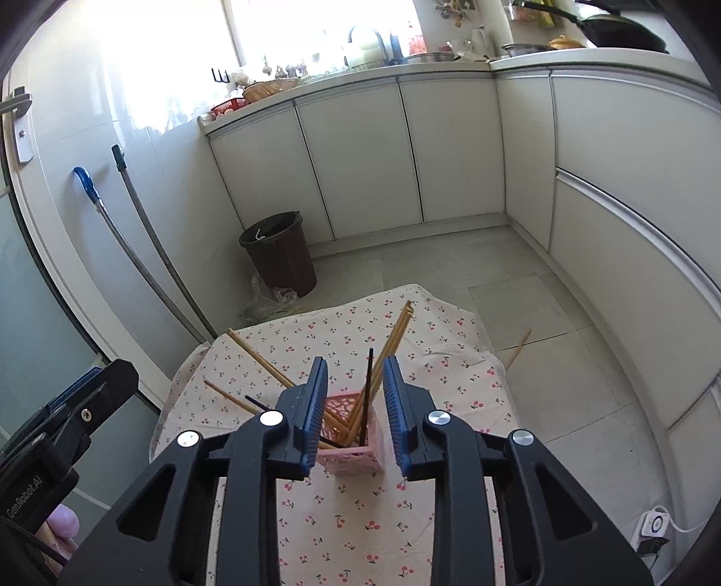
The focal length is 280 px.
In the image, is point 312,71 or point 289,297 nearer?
point 289,297

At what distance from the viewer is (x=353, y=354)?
47.0 centimetres

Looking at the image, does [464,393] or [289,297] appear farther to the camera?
[289,297]

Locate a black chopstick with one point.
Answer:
[368,383]

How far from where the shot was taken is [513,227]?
1157 millimetres

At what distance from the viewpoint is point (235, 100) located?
909 mm

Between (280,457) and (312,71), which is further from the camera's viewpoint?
(312,71)

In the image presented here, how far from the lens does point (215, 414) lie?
0.431m

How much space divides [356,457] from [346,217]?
3.460ft

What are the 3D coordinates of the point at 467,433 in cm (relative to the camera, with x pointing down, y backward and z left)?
(4.0, -7.1, -3.3)

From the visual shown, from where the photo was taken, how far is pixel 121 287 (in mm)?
503

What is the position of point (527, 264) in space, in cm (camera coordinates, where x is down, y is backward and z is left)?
(-13.2, -94.4, -68.0)

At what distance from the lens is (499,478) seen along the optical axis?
0.205ft

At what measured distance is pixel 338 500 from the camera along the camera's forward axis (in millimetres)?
285

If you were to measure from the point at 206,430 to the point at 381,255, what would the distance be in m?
1.013

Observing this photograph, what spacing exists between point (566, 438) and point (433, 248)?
3.063 ft

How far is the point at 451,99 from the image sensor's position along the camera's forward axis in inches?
32.84

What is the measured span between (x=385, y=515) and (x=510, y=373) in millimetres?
532
